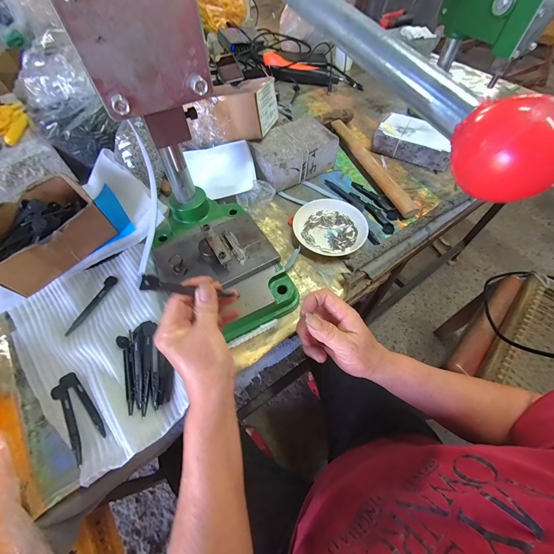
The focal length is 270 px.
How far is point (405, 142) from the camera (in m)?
0.54
